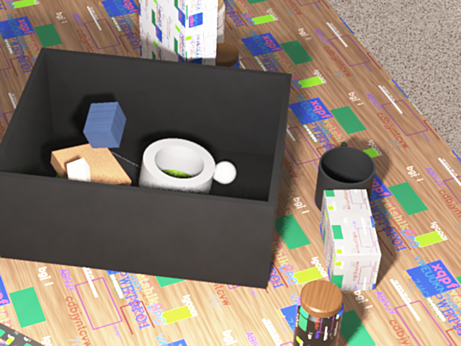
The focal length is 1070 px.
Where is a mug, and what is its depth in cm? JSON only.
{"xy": [344, 171], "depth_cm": 173.4}
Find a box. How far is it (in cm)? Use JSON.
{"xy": [349, 239], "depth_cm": 155.2}
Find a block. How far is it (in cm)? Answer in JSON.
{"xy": [104, 125], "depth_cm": 162.1}
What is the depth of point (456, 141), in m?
2.85
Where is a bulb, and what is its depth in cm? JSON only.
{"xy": [225, 172], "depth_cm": 171.2}
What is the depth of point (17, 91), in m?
1.89
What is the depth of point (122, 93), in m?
1.74
